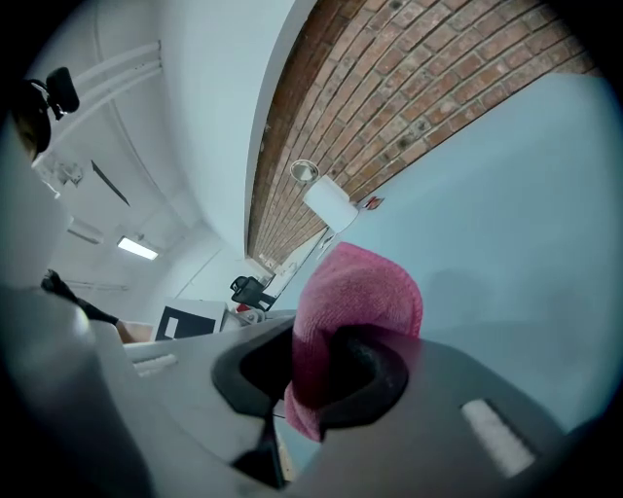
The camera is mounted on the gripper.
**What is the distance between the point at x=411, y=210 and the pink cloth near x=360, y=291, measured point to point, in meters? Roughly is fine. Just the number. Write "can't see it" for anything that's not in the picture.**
0.3

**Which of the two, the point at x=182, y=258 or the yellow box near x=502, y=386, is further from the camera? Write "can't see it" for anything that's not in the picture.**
can't see it

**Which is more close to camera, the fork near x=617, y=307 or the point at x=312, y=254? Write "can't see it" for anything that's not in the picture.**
can't see it

